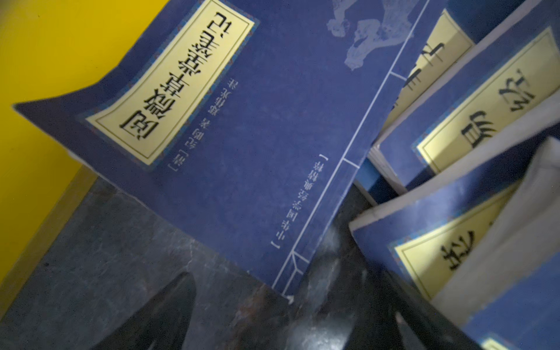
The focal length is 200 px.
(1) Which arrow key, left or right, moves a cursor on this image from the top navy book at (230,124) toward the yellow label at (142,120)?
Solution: Left
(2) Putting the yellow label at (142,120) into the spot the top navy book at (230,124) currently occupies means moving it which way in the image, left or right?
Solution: Right
